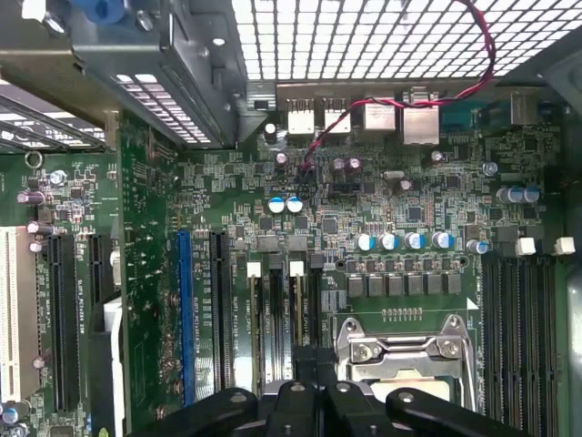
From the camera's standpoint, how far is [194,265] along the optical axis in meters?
0.189

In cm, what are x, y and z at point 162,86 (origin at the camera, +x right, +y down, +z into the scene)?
(-3.6, -3.9, 10.2)

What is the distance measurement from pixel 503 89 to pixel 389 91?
0.054m

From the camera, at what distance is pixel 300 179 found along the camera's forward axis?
18.7 cm

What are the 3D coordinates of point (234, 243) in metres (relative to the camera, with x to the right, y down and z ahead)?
(-0.029, 0.010, 0.189)

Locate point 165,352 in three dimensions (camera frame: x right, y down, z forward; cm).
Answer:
(-5.3, 5.5, 15.3)

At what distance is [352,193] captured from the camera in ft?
0.599

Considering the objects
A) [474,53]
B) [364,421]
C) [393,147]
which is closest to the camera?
[364,421]

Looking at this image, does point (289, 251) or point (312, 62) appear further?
point (289, 251)

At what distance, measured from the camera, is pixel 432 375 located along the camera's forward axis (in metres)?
0.186

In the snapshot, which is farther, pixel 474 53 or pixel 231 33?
pixel 474 53

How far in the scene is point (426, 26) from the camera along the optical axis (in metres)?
0.112

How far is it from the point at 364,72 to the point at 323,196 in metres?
0.066

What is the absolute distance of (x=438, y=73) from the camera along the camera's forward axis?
150 millimetres

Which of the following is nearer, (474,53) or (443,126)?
(474,53)

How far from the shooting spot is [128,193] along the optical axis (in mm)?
124

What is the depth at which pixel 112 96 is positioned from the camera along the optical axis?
0.355 feet

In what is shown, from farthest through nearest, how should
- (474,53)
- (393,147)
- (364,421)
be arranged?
(393,147) → (474,53) → (364,421)

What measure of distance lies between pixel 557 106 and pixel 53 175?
27.2 cm

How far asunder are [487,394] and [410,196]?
0.375 ft

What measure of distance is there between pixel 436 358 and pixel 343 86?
144mm

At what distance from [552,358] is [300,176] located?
0.167 m

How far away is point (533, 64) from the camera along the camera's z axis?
14.2cm
